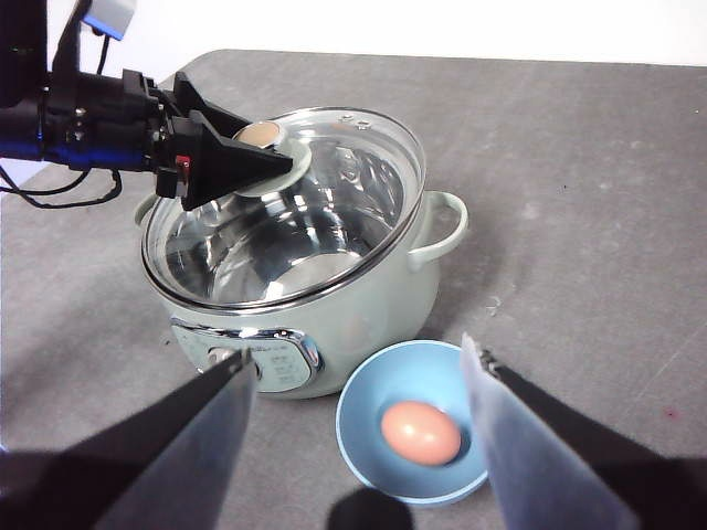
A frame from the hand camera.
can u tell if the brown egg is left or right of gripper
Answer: right
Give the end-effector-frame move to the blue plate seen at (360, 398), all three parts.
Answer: 1 mm left, 160 mm down, 201 mm forward
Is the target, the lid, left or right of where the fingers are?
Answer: left
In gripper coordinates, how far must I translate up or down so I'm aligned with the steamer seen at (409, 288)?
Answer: 87 mm down
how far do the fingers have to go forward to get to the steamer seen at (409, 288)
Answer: 240 mm
